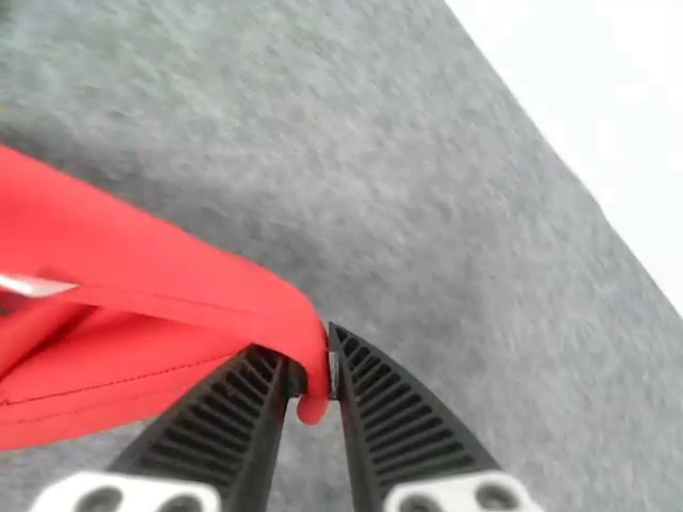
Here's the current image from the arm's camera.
Depth-wise, of the point at 258,200 and the point at 575,111, the nearer is the point at 258,200.
In this image, the depth of the point at 512,462 is roughly 30.5 centimetres.
The point at 448,78 has a depth from the camera of 29.6 centimetres.
The z-distance from the camera to the point at 422,250 is 28.5 centimetres.
